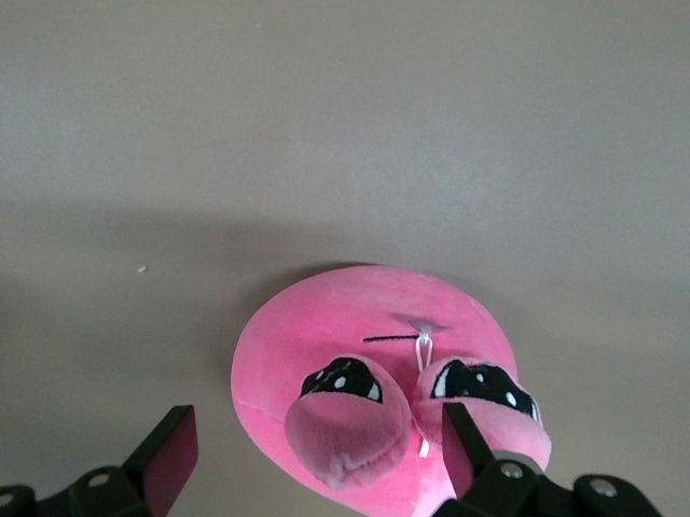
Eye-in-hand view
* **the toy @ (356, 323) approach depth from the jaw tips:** 6.4 cm
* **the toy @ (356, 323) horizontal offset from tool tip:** Right by 1.6 cm
